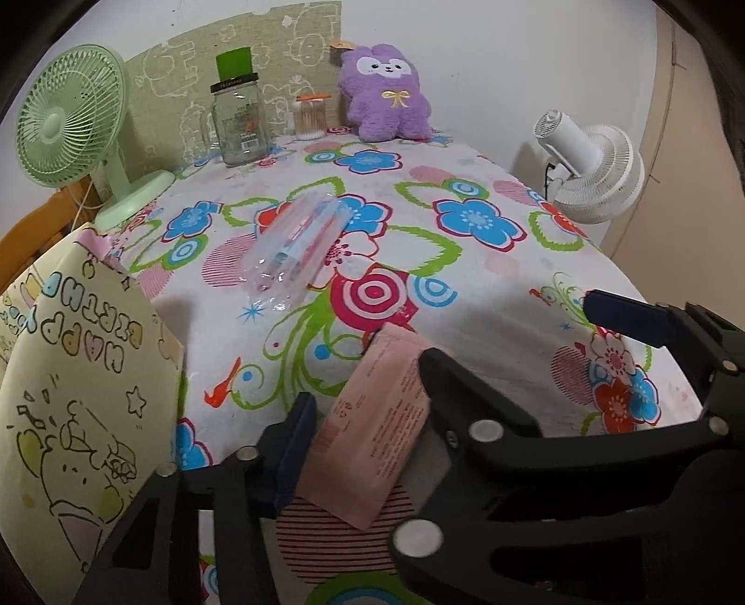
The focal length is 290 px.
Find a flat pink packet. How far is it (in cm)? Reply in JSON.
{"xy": [377, 419], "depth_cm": 11.7}
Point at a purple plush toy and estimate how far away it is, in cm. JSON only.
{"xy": [386, 93], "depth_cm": 32.7}
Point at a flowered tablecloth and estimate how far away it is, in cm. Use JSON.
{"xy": [465, 298], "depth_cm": 16.7}
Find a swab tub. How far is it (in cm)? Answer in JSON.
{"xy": [309, 116], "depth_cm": 36.4}
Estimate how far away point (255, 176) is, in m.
0.303
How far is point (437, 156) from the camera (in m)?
0.331
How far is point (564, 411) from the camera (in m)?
0.120
